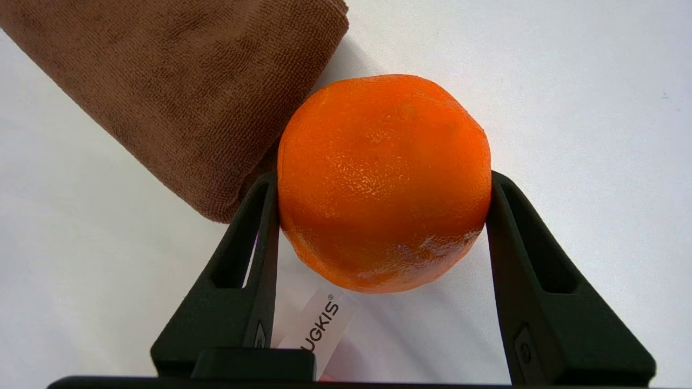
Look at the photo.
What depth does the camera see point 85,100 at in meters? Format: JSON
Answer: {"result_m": 0.144}
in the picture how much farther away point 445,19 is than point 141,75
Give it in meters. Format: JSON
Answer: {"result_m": 0.031}
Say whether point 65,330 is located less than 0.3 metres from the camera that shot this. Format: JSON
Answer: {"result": true}
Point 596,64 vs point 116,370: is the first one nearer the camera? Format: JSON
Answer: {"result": true}
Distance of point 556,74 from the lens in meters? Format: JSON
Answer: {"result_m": 0.161}
